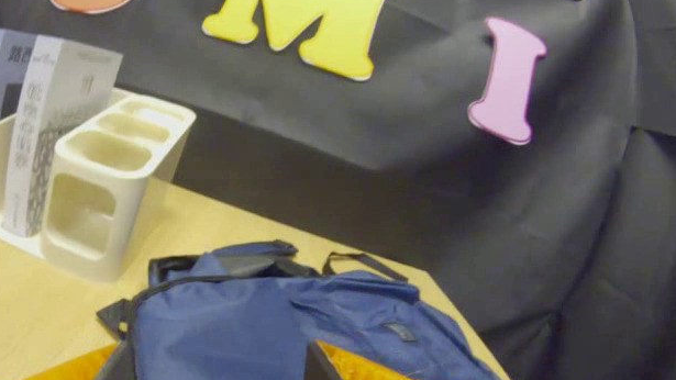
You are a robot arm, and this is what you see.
Q1. In terms of distance to the camera, which is greater: pixel (x=86, y=60) or pixel (x=429, y=70)?
A1. pixel (x=429, y=70)

Q2. Please determine whether pixel (x=446, y=148) is closer to the camera than pixel (x=3, y=294).
A2. No

Q3. Measure pixel (x=86, y=60) to pixel (x=3, y=294), straight line. Measure in cm. Just the number.
A3. 30.7

Q4. Compute the depth of pixel (x=291, y=73) in camera coordinates. Measure in cm. Just the number.
A4. 68.1

Q5. What distance separates pixel (x=288, y=19) from the camera (cm)? Just the number.
A5. 66.4

